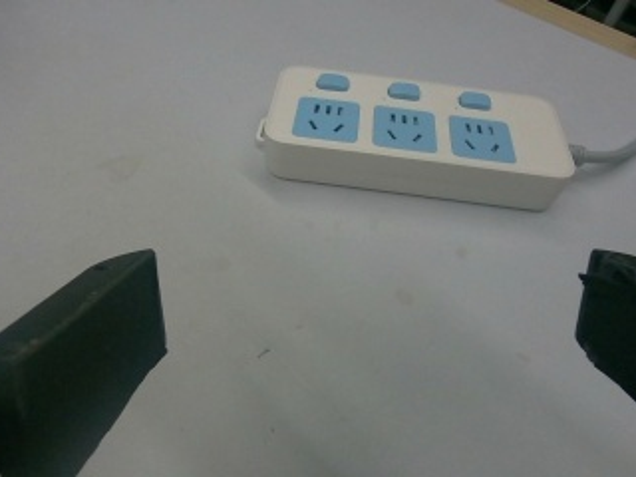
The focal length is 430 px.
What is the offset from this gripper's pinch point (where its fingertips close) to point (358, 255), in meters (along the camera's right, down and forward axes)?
(0.008, 0.002, 0.105)

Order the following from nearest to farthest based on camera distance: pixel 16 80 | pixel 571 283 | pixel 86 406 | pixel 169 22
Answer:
pixel 86 406, pixel 571 283, pixel 16 80, pixel 169 22

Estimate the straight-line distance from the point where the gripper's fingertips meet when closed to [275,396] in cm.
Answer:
8.9

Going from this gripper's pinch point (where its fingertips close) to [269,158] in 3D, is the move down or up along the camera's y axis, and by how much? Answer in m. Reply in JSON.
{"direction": "up", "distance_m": 0.050}

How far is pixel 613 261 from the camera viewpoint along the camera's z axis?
8.0 centimetres

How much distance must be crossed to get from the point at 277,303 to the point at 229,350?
0.03 metres

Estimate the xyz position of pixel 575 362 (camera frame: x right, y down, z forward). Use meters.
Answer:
(0.115, 0.056, 0.189)

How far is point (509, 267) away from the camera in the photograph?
21.8 centimetres

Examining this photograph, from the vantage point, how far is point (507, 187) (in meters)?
0.23

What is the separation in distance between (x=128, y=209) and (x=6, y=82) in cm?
14.3

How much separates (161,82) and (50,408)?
0.27 metres

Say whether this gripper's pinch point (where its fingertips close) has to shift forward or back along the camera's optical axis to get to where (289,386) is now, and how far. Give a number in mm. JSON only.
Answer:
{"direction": "forward", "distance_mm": 65}

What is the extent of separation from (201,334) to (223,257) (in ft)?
0.13

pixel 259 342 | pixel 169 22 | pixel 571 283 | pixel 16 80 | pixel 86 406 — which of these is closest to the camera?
pixel 86 406

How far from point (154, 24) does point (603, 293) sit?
354mm

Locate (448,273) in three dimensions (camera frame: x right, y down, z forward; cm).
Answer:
(6.5, 1.7, 21.3)

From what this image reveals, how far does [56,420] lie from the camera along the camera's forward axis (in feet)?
0.21

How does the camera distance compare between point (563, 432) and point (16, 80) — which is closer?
point (563, 432)

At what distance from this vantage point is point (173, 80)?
29.2cm

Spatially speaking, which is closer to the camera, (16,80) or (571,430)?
(571,430)

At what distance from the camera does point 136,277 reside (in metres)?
0.08

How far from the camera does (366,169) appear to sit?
229 mm

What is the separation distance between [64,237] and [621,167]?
1.066ft

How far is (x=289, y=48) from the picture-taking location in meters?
0.32

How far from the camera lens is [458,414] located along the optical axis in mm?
173

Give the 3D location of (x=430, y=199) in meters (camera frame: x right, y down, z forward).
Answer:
(0.064, -0.022, 0.242)

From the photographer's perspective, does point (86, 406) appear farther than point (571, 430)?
No
